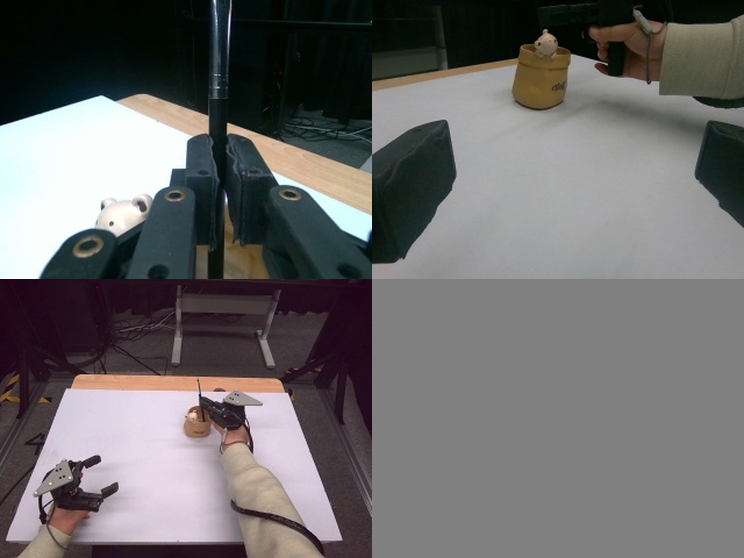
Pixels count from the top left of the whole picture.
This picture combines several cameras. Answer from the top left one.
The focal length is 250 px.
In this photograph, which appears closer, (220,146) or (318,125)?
(220,146)

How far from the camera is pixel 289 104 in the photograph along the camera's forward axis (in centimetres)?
162.2

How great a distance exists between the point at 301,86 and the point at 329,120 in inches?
13.49

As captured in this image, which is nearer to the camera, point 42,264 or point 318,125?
point 42,264

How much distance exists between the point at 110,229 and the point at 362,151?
1.745 m

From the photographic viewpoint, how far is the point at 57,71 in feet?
2.978

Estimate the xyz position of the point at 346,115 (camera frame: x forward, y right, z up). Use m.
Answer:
(1.736, 1.142, 0.169)

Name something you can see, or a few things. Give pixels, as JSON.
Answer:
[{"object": "thin black pen", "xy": [218, 70]}]

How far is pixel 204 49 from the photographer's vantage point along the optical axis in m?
1.394

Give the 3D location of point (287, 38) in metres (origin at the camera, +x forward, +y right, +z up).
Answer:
(1.271, 0.523, 0.516)

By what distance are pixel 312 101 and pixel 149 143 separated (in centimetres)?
184.2

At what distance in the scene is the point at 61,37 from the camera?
891 mm

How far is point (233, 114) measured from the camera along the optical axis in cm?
161.8

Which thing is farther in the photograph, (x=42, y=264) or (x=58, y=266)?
(x=42, y=264)

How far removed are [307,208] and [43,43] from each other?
0.991m

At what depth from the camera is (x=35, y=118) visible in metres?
0.477

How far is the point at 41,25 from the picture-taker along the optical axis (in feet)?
2.722

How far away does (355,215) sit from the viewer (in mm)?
223
